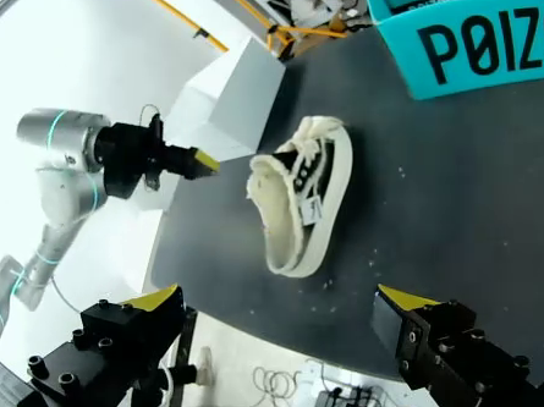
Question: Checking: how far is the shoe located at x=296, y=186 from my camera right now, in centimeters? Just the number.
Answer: 33.0

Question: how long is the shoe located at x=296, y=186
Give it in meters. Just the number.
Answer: 0.236

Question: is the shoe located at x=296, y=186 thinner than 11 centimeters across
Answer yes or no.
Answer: No.

